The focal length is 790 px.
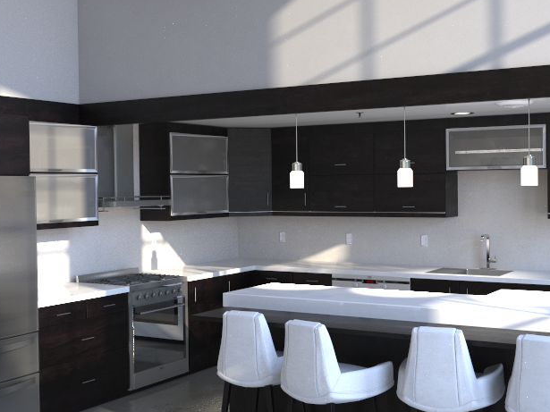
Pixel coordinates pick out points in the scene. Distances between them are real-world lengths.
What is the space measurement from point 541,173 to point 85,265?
13.5 feet

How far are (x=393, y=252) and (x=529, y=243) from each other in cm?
137

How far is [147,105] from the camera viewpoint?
642 centimetres

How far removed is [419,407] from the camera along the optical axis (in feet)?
13.3

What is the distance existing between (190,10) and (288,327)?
296 cm

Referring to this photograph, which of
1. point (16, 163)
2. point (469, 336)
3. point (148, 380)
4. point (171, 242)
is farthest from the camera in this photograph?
point (171, 242)

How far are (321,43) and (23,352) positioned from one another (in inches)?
117

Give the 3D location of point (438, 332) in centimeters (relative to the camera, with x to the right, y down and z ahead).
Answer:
(83, 64, 400)

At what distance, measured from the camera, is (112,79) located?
6.65 metres

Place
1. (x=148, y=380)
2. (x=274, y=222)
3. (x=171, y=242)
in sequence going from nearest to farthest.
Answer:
(x=148, y=380) < (x=171, y=242) < (x=274, y=222)

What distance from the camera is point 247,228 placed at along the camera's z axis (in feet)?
28.9

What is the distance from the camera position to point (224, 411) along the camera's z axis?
477 cm

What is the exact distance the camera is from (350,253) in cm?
811

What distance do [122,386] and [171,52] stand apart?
2683 millimetres

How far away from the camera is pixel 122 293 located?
639 cm

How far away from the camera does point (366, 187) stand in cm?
763

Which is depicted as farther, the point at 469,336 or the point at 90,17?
the point at 90,17

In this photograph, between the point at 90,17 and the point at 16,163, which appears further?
the point at 90,17

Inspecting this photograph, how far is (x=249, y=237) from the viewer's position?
8.78 m

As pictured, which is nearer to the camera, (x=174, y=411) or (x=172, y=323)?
(x=174, y=411)

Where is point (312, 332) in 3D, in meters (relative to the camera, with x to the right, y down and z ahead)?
(0.20, 0.67, 4.22)

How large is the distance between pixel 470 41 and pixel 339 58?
95 centimetres

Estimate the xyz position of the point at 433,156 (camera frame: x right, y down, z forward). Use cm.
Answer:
(146, -45, 725)
